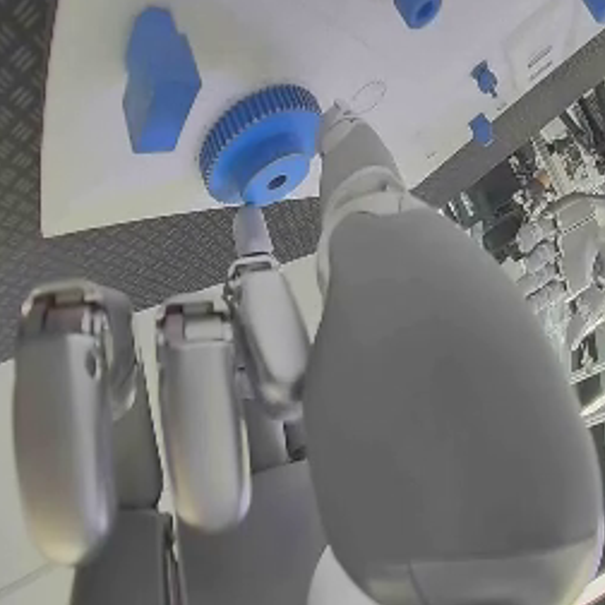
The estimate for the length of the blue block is 3.1 centimeters.
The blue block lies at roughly 5.9 centimeters from the camera.
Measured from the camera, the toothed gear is 12.1 centimeters away.
